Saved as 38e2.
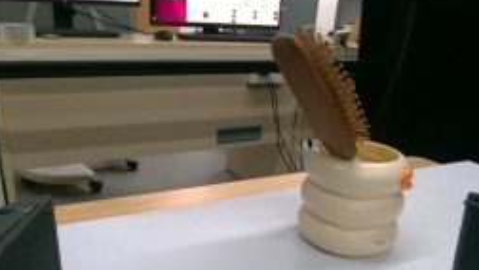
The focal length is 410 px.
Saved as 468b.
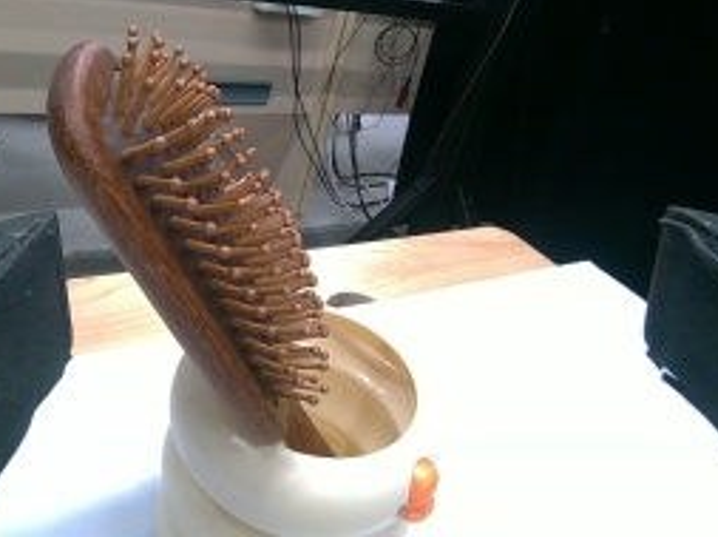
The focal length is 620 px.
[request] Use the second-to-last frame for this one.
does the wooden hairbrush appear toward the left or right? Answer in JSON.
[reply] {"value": "right"}
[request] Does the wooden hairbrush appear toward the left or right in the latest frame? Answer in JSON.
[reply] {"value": "left"}
